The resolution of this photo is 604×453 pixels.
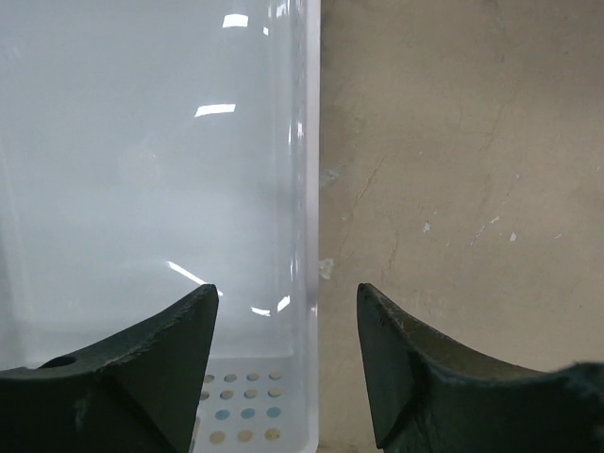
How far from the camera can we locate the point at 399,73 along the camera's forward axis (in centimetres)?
25.6

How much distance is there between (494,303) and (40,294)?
340mm

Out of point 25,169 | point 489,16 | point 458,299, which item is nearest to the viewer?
point 25,169

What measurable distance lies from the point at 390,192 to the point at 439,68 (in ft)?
0.306

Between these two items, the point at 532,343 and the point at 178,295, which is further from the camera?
the point at 532,343

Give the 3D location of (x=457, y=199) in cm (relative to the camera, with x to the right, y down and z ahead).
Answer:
(11.5, -2.3, 28.0)

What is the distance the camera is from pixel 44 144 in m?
0.225

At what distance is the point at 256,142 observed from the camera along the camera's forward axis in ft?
0.809

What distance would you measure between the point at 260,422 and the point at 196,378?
0.349ft

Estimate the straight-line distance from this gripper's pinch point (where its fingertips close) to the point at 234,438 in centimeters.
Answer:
10.4

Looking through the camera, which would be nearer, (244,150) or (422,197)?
(244,150)

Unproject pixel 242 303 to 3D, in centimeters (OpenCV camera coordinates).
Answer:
(-4.7, 5.4, 26.8)

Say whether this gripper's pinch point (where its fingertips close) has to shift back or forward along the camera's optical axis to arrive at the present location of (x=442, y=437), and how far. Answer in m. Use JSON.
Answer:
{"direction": "back", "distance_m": 0.087}

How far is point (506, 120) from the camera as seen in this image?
267 mm

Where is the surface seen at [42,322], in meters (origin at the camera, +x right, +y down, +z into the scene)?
(-0.180, 0.063, 0.248)

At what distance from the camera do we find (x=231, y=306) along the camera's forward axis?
26.8cm

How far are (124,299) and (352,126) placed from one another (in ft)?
0.665

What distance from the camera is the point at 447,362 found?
0.236 feet

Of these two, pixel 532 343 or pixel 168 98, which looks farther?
pixel 532 343

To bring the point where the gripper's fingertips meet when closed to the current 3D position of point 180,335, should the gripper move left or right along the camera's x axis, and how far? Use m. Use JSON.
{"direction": "left", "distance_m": 0.027}

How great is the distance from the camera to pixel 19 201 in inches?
9.02

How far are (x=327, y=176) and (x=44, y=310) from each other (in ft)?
0.710

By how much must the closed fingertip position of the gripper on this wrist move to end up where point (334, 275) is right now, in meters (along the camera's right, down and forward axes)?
(0.030, 0.011, 0.142)

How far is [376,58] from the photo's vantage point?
0.830 feet

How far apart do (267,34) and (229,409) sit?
23.1 cm

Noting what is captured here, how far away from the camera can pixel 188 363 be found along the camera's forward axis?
0.355 feet

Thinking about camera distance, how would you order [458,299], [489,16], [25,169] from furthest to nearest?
1. [458,299]
2. [489,16]
3. [25,169]
